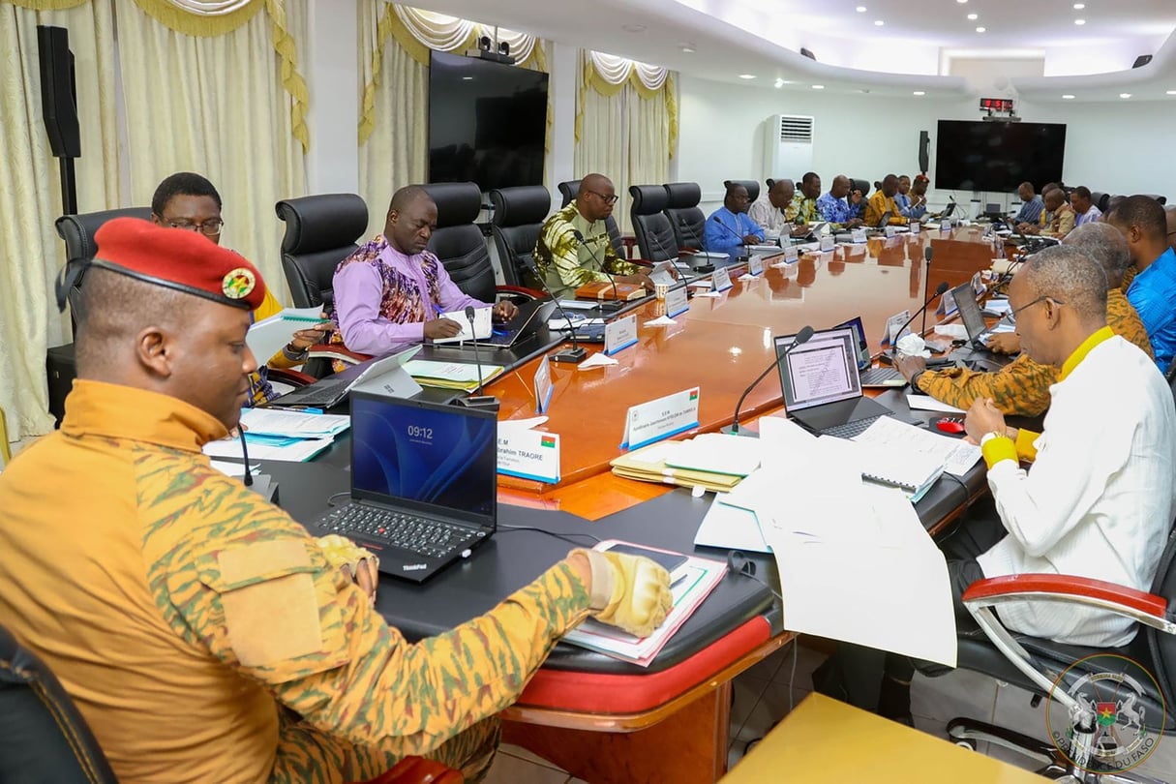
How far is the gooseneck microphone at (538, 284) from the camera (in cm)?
260.7
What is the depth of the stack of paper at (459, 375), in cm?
231.4
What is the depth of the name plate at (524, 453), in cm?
161.2
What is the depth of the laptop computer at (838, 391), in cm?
204.7
